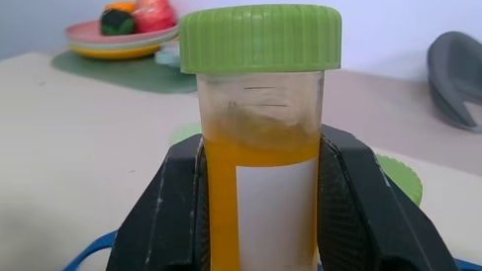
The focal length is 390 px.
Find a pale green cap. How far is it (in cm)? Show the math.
Pixel: (270, 38)
Edges: (180, 40), (340, 36)
Size in the image = sqrt((340 - 180)^2 + (40 - 36)^2) = 160 px
Real size ≈ 3.1 cm
Distance from the camera = focal length * real size / size in the image = 390 * 3.1 / 160 = 7.6 cm
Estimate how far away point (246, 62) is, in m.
0.070
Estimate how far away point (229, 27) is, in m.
0.070
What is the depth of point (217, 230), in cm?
8.3
